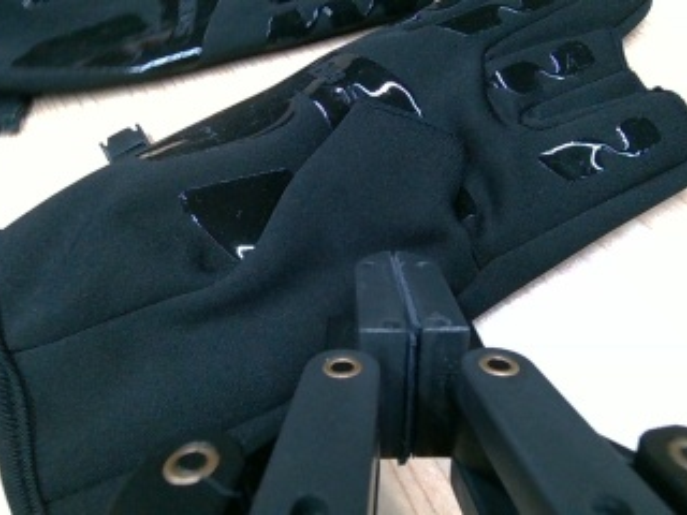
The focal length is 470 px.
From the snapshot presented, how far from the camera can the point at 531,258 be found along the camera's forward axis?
0.497 ft

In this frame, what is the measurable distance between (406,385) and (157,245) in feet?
0.312

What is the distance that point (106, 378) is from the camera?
0.376ft

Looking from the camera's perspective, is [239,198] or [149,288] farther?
[239,198]

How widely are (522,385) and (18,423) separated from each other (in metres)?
0.111

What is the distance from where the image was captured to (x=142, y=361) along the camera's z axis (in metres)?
0.118

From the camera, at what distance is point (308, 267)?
137mm

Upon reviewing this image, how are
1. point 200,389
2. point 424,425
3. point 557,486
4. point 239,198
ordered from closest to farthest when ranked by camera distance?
1. point 557,486
2. point 424,425
3. point 200,389
4. point 239,198

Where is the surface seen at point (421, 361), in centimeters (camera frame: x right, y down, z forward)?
(1.3, 1.7, 7.6)

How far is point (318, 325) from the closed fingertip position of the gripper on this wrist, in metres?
0.024

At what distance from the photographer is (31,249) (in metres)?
0.145

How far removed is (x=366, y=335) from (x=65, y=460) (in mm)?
75

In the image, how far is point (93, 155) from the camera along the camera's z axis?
0.620ft

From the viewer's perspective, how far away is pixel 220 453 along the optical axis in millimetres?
57

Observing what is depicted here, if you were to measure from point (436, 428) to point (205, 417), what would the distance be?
54 millimetres

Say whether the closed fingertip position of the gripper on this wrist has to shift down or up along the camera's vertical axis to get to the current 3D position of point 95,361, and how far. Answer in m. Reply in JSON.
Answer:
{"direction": "down", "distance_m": 0.020}

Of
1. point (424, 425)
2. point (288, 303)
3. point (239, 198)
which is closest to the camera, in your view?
point (424, 425)

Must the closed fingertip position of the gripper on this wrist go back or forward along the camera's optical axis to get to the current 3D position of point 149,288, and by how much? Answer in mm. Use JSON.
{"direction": "forward", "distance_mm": 19}

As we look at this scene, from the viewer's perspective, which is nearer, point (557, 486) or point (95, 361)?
point (557, 486)

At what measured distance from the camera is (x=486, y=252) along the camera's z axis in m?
0.152

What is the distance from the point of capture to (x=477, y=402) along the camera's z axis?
0.207 ft

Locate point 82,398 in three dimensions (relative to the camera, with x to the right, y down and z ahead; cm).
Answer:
(-6.2, 3.3, 11.1)

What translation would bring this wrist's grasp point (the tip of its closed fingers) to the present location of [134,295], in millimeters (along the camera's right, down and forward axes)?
(-69, 4, 18)

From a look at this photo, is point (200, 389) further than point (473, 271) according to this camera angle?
No

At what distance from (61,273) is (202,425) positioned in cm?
6.6

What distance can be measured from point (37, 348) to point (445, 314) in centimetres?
10.7

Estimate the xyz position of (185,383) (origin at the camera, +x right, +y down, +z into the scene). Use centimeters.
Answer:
(-3.7, 3.0, 11.1)
